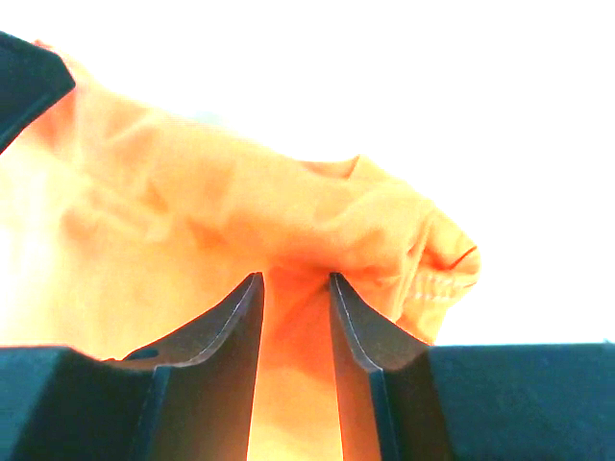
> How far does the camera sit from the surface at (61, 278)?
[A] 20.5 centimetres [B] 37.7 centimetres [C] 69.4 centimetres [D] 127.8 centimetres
[A] 20.5 centimetres
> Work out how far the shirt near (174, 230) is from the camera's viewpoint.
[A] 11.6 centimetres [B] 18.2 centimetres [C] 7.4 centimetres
[B] 18.2 centimetres
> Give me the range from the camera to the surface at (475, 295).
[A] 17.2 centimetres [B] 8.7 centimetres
[A] 17.2 centimetres
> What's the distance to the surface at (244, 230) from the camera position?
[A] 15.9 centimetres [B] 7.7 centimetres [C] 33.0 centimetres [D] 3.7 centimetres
[A] 15.9 centimetres
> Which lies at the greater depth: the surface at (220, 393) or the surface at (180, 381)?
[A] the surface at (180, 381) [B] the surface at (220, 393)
[B] the surface at (220, 393)
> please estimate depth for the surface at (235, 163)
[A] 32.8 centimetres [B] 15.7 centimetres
[B] 15.7 centimetres
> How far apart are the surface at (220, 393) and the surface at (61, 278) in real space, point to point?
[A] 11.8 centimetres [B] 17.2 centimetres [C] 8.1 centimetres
[B] 17.2 centimetres
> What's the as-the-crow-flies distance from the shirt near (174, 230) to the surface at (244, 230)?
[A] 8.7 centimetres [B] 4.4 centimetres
[B] 4.4 centimetres
